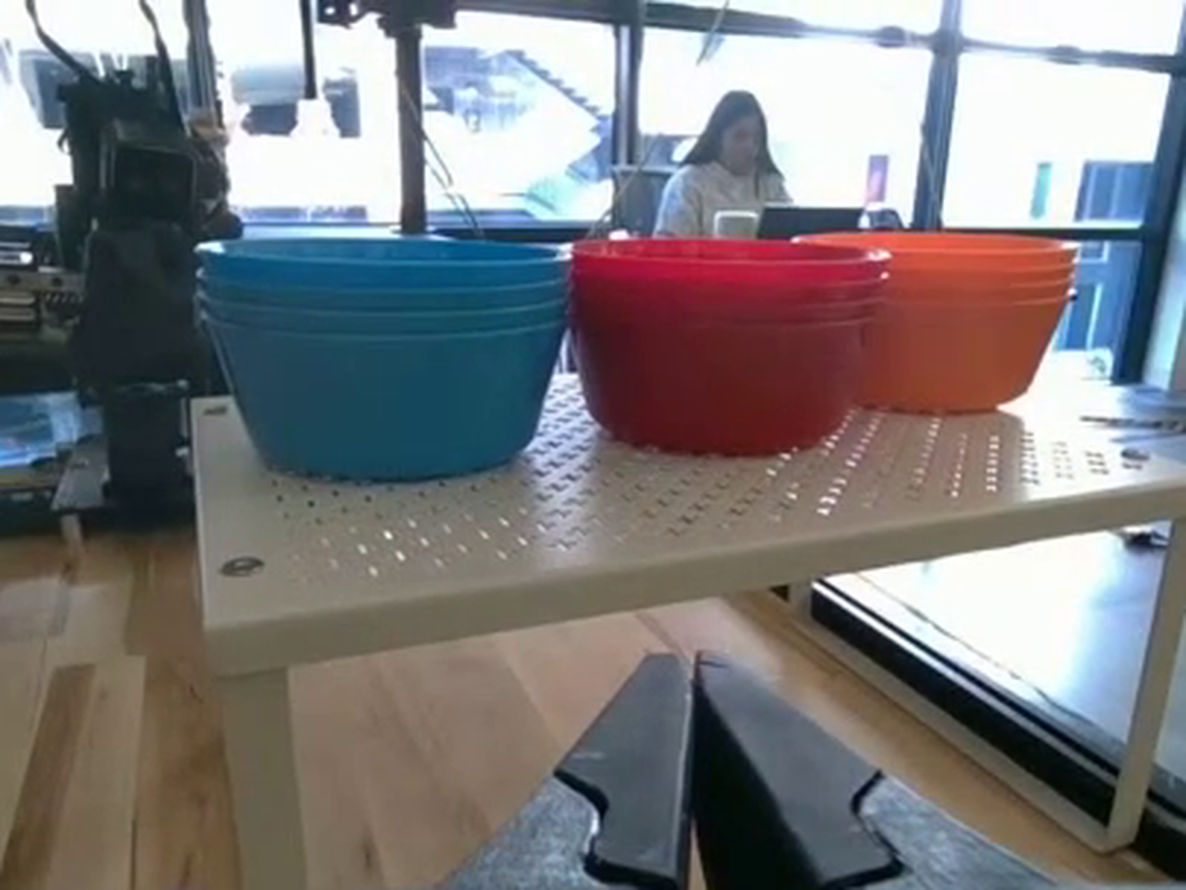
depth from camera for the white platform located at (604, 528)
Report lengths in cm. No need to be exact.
25cm
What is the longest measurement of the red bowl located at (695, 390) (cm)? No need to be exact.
9cm
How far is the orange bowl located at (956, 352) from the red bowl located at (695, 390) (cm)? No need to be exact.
12cm
